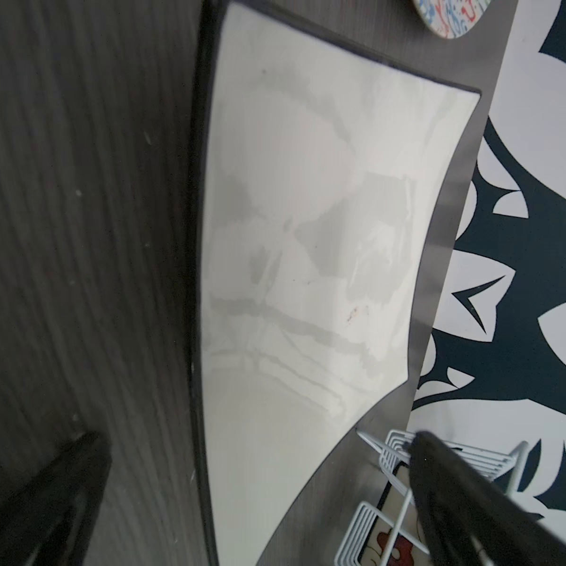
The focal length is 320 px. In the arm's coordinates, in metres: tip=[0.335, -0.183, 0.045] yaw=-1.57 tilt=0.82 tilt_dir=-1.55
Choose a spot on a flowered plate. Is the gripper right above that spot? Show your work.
Flowered plate: at (454, 22)
Spot straight below the gripper: (178, 388)
Gap right in the image ≈ 0.190 m
Gap up in the image ≈ 0.128 m
Image right, in the arm's axes = (cos(yaw), sin(yaw)) = (cos(-1.57), sin(-1.57)) = (0.001, -1.000)
Image up, in the arm's axes = (-sin(yaw), cos(yaw)) = (1.000, 0.001)
Move = gap right * image right + gap up * image up = 0.190 * (0.001, -1.000) + 0.128 * (1.000, 0.001) = (0.128, -0.190) m
New position = tip + move = (0.335, -0.183) + (0.128, -0.190) = (0.463, -0.373) m
Length of the move = sqrt(0.128^2 + (-0.190)^2) = 0.229 m
Lined up (within 0.02 m)? 0.229 >= 0.02, so no
